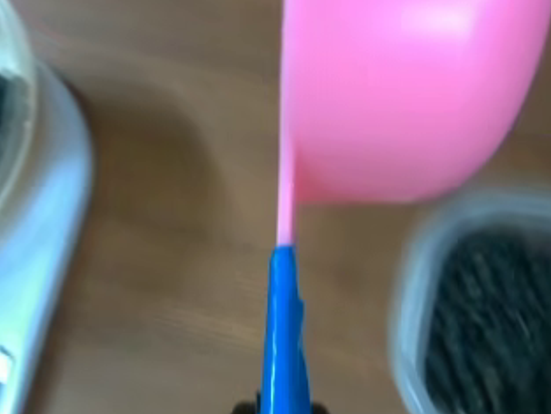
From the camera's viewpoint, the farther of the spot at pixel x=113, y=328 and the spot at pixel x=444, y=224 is the spot at pixel x=113, y=328.
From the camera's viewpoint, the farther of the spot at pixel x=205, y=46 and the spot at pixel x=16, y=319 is the spot at pixel x=205, y=46.
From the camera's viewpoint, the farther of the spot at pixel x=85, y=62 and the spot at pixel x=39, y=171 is the spot at pixel x=85, y=62.
